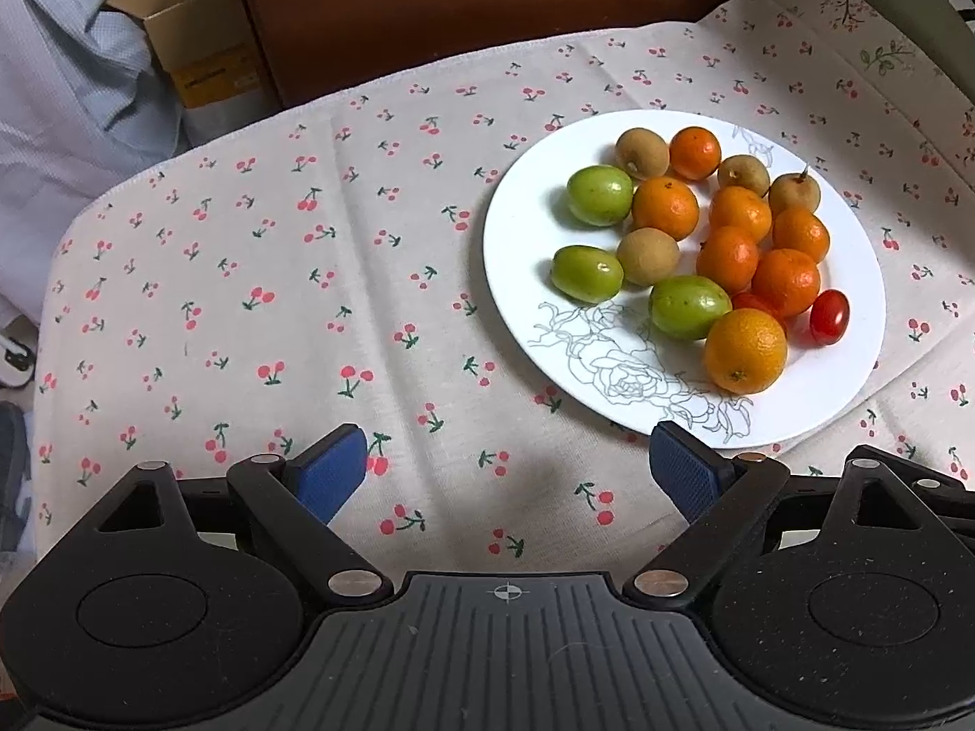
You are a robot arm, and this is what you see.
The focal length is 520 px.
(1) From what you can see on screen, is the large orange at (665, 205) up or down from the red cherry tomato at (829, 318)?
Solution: up
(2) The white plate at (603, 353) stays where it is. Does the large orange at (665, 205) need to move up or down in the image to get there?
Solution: down
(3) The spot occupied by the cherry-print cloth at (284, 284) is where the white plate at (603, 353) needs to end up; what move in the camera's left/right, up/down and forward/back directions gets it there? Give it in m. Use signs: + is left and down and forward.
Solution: 0.152, -0.030, 0.039
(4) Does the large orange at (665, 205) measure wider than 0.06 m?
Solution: no
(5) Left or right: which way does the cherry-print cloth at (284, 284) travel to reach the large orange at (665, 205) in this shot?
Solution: right
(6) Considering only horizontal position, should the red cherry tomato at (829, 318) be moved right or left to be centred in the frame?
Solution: left
